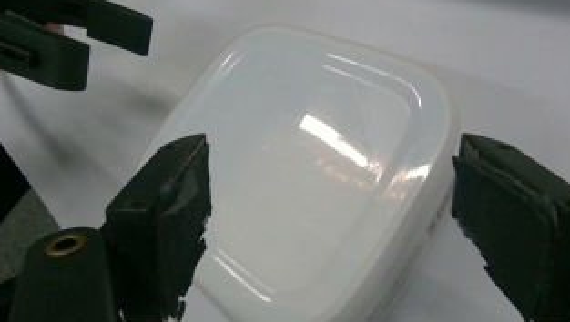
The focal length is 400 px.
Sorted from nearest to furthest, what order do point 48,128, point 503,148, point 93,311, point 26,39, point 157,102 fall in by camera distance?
1. point 93,311
2. point 503,148
3. point 26,39
4. point 157,102
5. point 48,128

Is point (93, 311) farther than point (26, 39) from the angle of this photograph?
No

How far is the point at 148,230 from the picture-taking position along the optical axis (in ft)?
0.22

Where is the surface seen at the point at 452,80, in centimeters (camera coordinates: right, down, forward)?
(9.1, -4.3, 20.8)

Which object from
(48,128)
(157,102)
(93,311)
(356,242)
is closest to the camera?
(93,311)

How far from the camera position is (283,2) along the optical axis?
0.30m

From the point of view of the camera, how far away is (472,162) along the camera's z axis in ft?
0.29

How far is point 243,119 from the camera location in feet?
0.56

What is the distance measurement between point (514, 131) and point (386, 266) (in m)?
0.11

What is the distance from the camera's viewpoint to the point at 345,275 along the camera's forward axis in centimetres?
12.3

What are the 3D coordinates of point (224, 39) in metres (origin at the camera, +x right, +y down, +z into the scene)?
(-0.047, -0.097, 0.309)

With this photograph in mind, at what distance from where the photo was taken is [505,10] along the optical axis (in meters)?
0.21

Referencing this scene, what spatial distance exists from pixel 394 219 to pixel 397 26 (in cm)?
15.9

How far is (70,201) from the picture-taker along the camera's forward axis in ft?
1.01

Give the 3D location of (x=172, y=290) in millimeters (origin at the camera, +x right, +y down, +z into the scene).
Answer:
(-21, 24, 75)

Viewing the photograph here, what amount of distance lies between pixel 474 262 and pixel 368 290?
2.85 inches

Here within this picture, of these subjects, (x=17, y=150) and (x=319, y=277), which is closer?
(x=319, y=277)

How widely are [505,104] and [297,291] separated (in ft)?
0.46

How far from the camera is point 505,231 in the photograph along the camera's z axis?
79 millimetres

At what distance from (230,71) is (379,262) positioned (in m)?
0.11

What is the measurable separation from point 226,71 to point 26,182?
4.346ft

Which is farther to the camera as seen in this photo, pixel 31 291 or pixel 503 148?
pixel 503 148

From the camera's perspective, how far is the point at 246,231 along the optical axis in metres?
0.15
